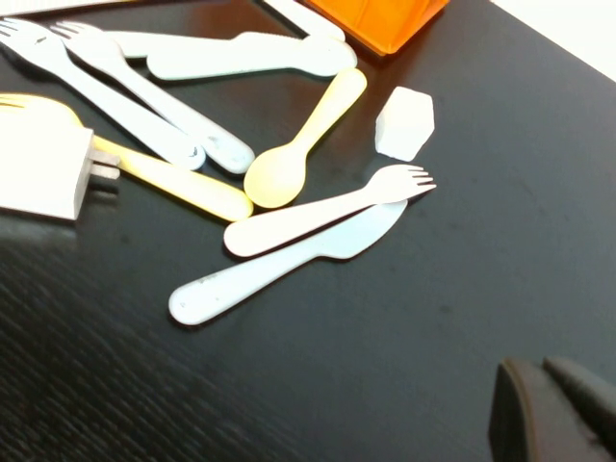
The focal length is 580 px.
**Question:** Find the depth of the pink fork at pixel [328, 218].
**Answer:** The pink fork at pixel [328, 218] sits about 0.354 m away.

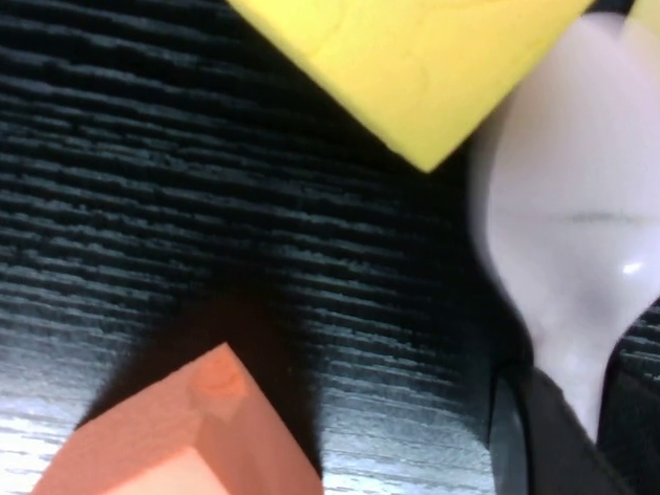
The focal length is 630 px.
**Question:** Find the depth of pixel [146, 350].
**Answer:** Pixel [146, 350] sits about 0.114 m away.

